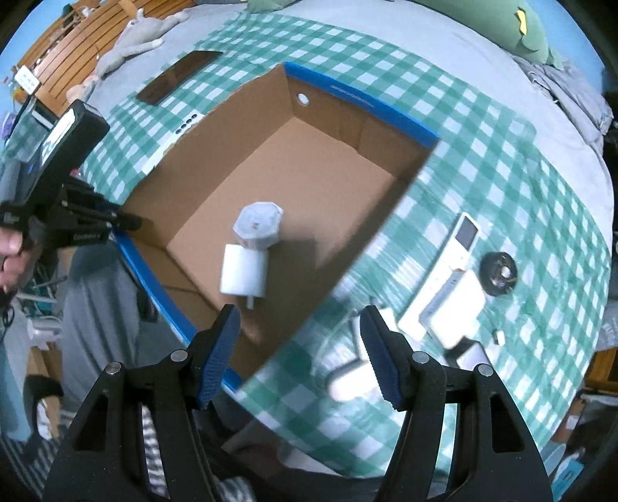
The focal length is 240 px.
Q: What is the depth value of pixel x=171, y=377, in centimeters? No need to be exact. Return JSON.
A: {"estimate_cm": 6}
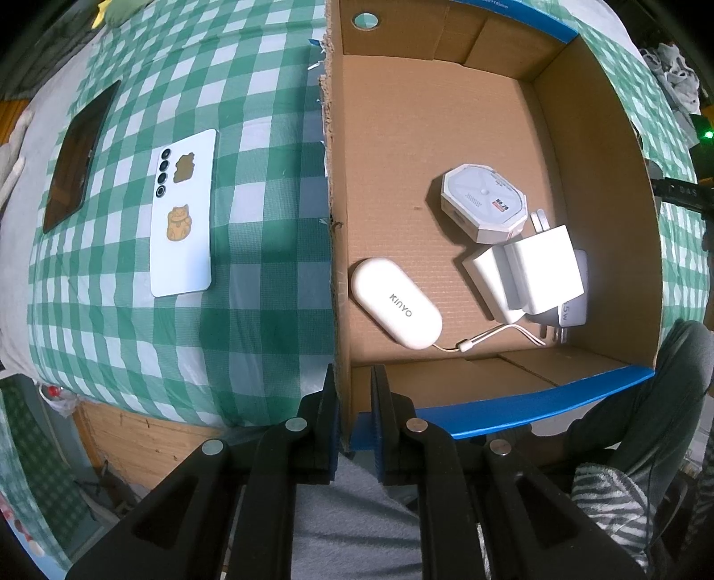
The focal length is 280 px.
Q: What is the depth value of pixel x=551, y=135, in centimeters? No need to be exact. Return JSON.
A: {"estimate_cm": 19}
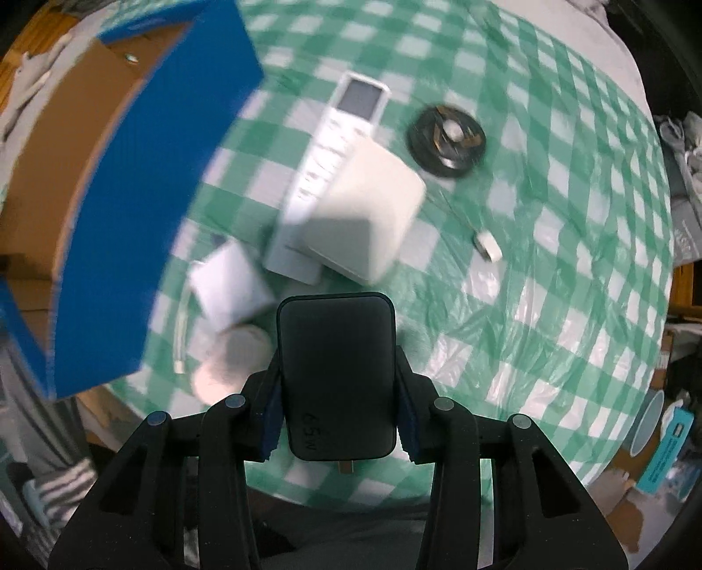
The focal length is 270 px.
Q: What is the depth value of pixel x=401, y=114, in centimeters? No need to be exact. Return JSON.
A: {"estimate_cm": 20}
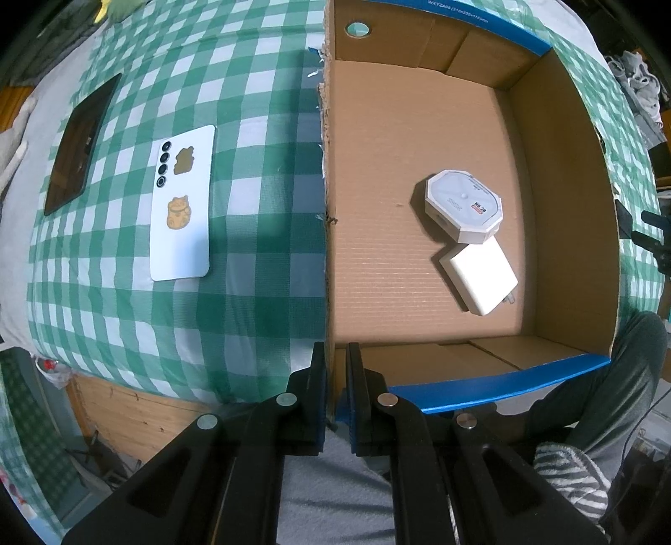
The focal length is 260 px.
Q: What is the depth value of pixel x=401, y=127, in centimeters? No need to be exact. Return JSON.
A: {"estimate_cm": 21}
